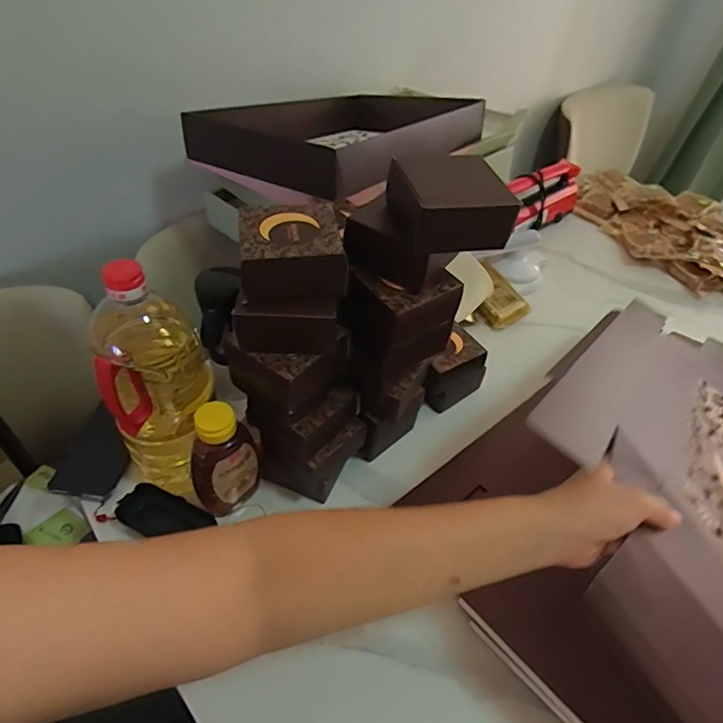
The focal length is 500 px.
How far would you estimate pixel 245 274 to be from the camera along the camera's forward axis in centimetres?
42.5

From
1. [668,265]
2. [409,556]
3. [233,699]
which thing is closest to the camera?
[409,556]

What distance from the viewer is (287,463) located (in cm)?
58.1

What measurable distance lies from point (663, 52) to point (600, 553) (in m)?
1.992

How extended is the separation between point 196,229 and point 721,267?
38.16 inches

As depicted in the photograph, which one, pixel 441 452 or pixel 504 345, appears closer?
pixel 441 452

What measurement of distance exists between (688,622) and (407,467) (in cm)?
34.3

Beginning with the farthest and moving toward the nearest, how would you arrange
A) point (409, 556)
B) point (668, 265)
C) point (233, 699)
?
point (668, 265), point (233, 699), point (409, 556)

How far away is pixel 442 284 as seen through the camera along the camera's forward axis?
485 mm

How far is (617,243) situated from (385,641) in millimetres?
899

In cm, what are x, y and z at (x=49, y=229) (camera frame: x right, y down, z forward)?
(-46.7, -19.8, 75.4)

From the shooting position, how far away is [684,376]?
2.394 feet

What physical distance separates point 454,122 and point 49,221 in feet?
2.024

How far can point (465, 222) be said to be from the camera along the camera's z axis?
42.0 centimetres

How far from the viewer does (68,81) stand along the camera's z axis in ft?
1.522

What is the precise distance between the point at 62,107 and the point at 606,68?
58.98 inches

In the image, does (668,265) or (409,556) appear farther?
(668,265)

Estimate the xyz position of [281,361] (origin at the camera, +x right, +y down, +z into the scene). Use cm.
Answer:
(-7.3, 0.0, 46.0)

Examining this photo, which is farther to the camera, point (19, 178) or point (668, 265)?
point (668, 265)

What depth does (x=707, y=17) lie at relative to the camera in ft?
5.343

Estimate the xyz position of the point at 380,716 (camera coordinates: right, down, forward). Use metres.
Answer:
(0.018, 0.345, 0.489)

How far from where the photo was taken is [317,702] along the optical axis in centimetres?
49.1

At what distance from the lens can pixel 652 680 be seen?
0.369 m
